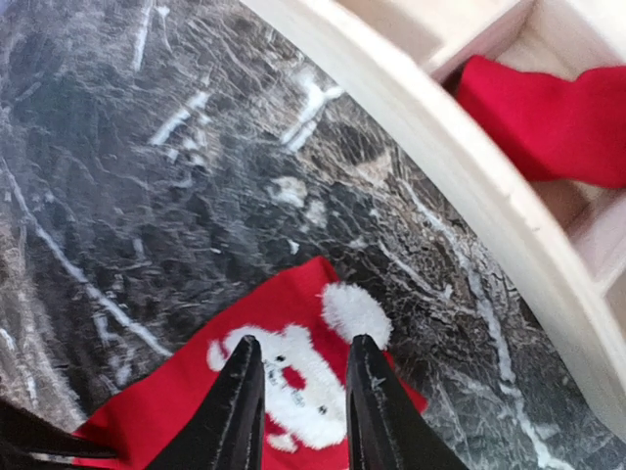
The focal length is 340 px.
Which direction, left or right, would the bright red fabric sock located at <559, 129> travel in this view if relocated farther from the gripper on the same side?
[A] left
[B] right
B
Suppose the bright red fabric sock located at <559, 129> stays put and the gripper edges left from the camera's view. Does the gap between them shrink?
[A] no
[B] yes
A
